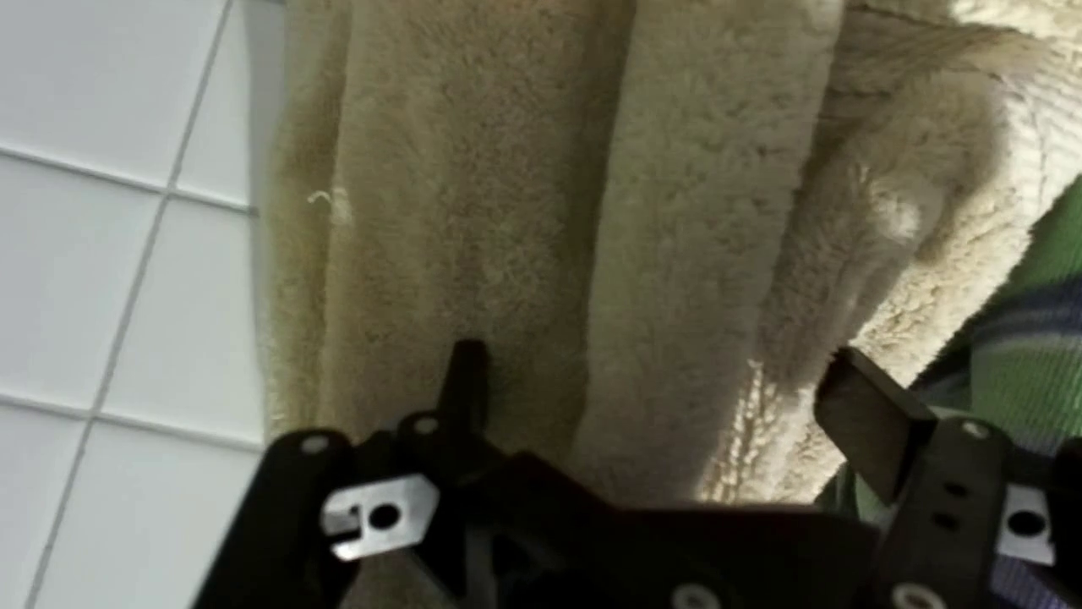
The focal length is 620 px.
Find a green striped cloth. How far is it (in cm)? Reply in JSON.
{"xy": [1028, 381], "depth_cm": 13.7}
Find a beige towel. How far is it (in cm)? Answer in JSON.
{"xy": [474, 186], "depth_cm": 14.3}
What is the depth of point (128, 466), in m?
0.19
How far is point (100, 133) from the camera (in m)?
0.19
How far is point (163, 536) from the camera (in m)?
0.19
